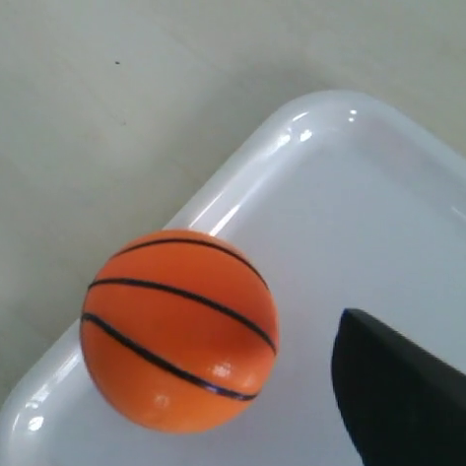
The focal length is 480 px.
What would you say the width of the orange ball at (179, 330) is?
5.4 cm, roughly.
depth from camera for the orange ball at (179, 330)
I'd say 12.2 cm.
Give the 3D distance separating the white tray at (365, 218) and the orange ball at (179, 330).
My estimate is 10.3 cm.
